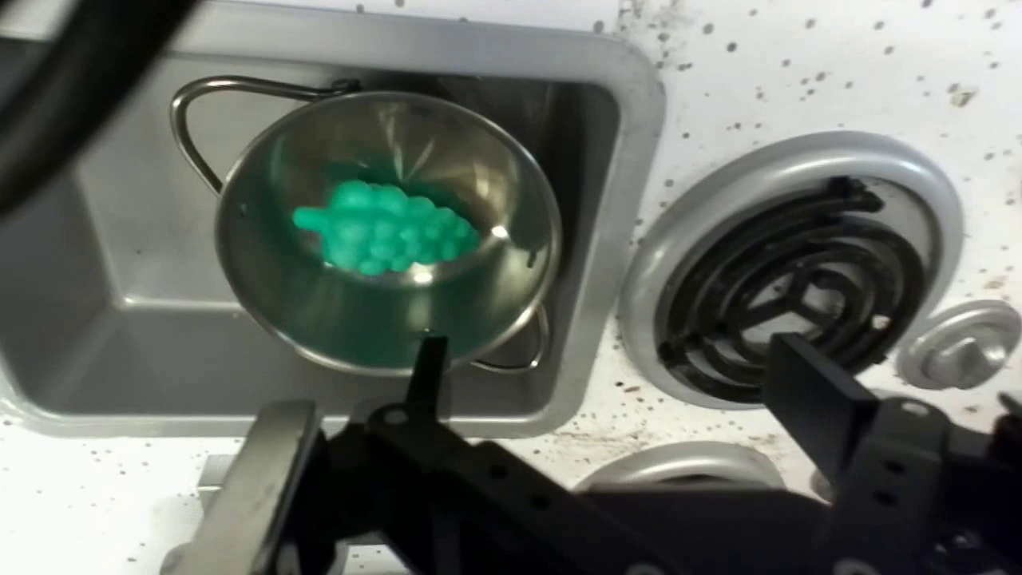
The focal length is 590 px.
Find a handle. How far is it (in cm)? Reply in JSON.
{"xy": [512, 370], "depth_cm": 25.9}
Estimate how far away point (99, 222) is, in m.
0.286
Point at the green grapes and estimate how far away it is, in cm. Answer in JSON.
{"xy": [387, 228], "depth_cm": 22.0}
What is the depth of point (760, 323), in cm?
24.6
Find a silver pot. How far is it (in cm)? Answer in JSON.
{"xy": [374, 331], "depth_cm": 24.4}
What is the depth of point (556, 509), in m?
0.082
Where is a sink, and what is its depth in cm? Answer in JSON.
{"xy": [184, 359], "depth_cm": 29.3}
